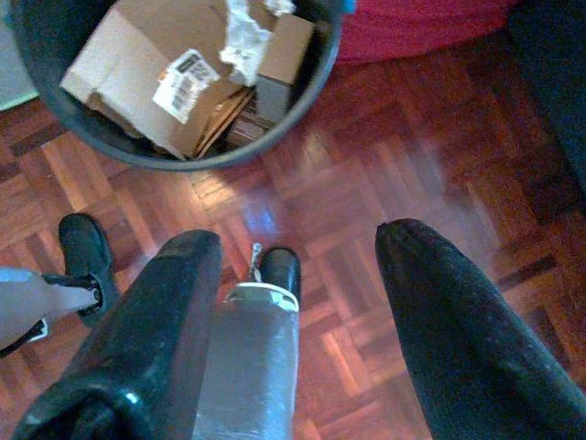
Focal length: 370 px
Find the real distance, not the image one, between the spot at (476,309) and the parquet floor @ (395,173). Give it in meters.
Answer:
0.600 m
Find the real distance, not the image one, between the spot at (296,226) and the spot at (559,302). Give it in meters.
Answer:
0.472 m
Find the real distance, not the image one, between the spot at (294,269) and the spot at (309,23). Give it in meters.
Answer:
0.354 m
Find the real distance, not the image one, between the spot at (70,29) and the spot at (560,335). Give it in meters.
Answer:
0.850 m
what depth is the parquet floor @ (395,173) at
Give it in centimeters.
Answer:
63.7 cm
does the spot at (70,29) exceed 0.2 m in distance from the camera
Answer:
yes
